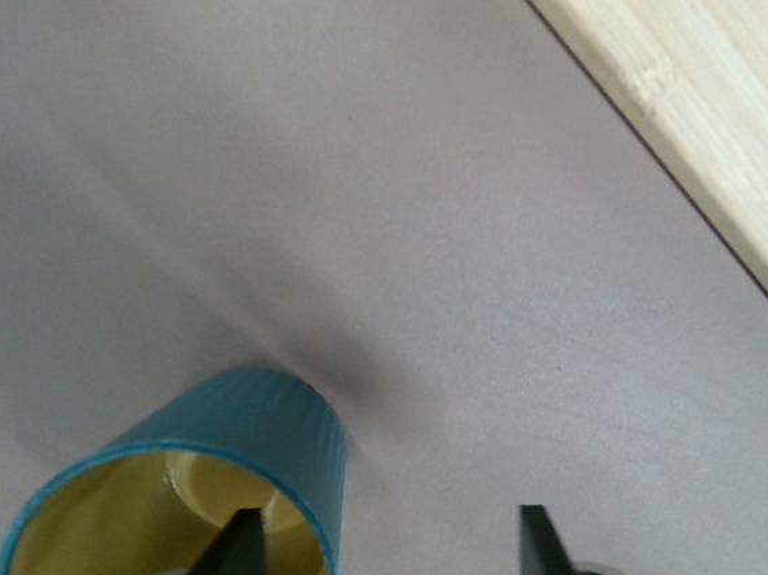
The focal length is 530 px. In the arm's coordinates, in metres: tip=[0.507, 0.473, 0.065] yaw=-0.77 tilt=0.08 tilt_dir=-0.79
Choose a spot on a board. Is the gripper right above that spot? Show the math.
Board: at (746, 108)
Spot straight below the gripper: (388, 453)
Gap right in the image ≈ 0.139 m
Gap up in the image ≈ 0.136 m
Image right, in the arm's axes = (cos(yaw), sin(yaw)) = (cos(-0.77), sin(-0.77)) = (0.718, -0.696)
Image up, in the arm's axes = (-sin(yaw), cos(yaw)) = (0.696, 0.718)
Move = gap right × image right + gap up × image up = 0.139 × (0.718, -0.696) + 0.136 × (0.696, 0.718) = (0.194, 0.001) m
Target = tip + move = (0.507, 0.473) + (0.194, 0.001) = (0.701, 0.474) m
Distance to move = √(0.194² + 0.001²) = 0.194 m
Lined up (within 0.02 m)? 0.194 ≥ 0.02, so no
